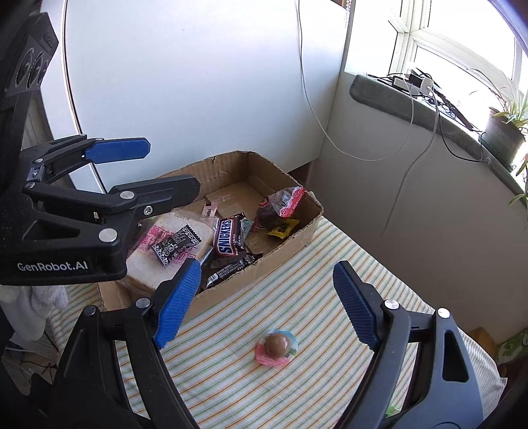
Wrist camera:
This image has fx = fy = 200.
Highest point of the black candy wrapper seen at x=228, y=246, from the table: 46 millimetres
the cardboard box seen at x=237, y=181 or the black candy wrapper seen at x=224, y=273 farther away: the cardboard box
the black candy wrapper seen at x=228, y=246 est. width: 32 millimetres
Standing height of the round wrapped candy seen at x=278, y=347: 15 millimetres
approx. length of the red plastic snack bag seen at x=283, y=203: 80 millimetres
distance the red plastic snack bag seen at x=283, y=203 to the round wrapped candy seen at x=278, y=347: 158 millimetres
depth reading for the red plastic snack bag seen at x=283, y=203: 235 millimetres
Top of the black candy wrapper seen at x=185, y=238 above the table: 50 millimetres
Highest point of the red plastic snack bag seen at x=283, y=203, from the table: 60 millimetres
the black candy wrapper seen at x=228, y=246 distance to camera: 205 millimetres
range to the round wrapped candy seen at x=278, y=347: 162 millimetres
